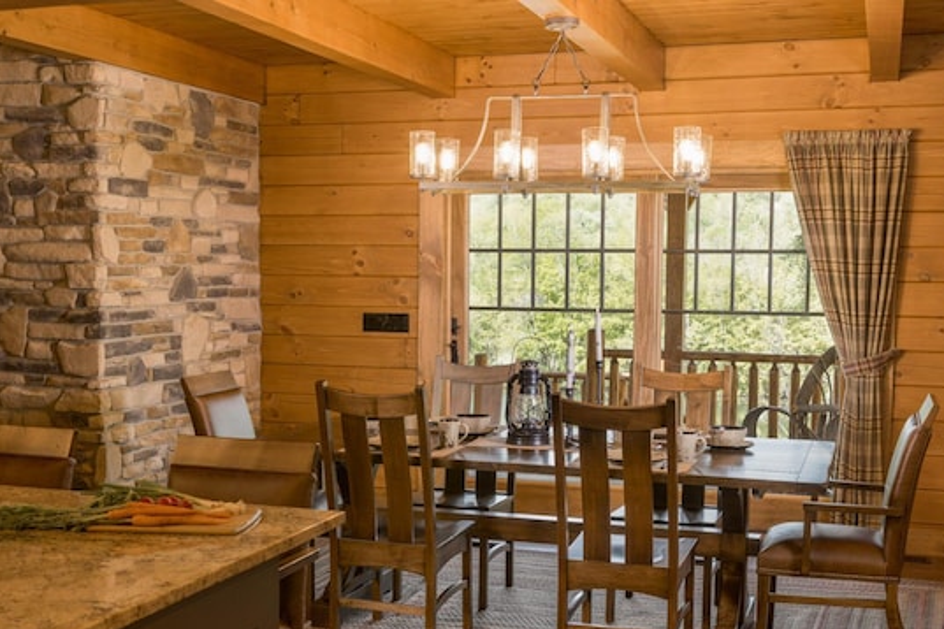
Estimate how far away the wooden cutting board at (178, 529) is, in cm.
267.8
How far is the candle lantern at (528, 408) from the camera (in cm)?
520.3
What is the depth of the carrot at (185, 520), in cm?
269.1
